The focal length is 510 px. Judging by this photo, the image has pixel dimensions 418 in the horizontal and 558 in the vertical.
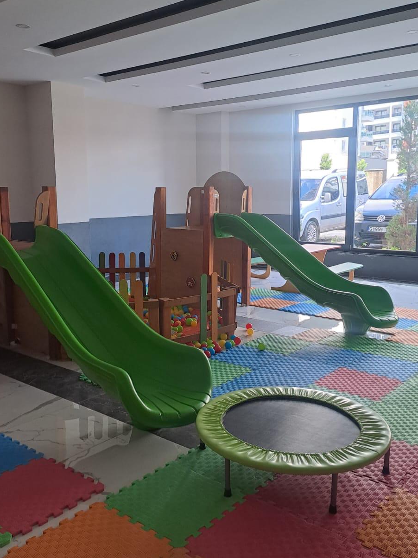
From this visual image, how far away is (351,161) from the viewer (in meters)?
8.33

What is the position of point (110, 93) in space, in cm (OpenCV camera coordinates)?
(-150, -282, 760)

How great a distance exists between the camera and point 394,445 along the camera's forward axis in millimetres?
2929

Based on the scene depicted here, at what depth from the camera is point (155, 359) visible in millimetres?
3395

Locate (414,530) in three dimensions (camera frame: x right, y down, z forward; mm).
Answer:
(866, 1058, 2182)

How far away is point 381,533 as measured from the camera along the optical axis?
2.17 meters

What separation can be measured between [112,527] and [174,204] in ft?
25.5

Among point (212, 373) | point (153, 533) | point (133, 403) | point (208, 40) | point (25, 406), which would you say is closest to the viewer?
point (153, 533)

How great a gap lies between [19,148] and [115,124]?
5.65 feet

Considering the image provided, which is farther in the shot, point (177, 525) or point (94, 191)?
point (94, 191)

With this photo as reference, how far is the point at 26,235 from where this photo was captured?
7.41 m

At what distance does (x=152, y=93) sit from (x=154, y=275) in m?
3.30

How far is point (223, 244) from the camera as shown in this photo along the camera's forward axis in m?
6.40

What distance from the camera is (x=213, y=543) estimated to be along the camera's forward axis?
211 centimetres

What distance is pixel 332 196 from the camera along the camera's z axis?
870 cm

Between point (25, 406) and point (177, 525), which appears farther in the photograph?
point (25, 406)

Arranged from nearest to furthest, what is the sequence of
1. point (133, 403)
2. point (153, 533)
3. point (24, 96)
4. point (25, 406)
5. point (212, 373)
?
point (153, 533) < point (133, 403) < point (25, 406) < point (212, 373) < point (24, 96)

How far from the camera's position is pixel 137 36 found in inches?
194

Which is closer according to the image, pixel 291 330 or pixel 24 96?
pixel 291 330

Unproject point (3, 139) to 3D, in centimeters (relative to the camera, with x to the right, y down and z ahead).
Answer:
(-289, -196, 702)

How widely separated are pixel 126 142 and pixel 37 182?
1.83 metres

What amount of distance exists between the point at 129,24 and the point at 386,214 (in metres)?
5.08

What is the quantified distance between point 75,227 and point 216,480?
5490 millimetres
